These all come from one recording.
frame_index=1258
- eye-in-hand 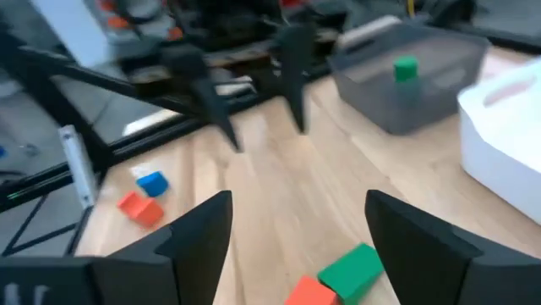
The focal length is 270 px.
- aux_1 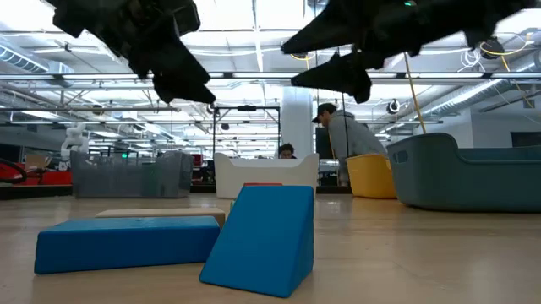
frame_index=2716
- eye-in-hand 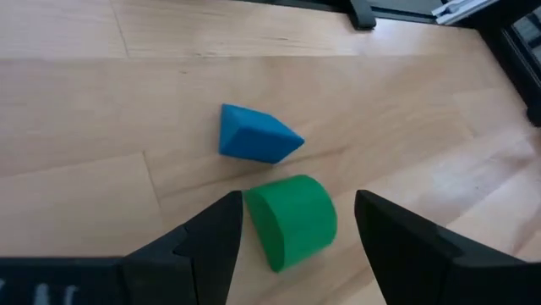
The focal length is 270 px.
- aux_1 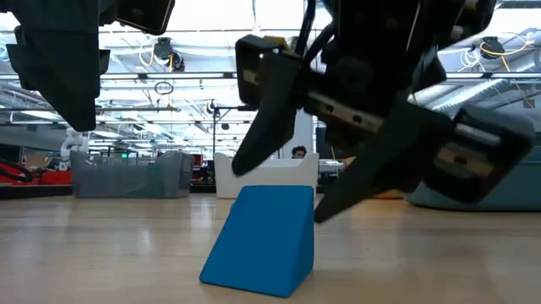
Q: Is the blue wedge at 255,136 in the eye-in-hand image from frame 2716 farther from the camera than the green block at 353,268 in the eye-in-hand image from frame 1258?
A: no
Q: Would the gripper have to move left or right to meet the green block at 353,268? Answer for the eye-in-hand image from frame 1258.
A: right
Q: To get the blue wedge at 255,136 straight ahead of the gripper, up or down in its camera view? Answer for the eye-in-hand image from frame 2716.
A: up
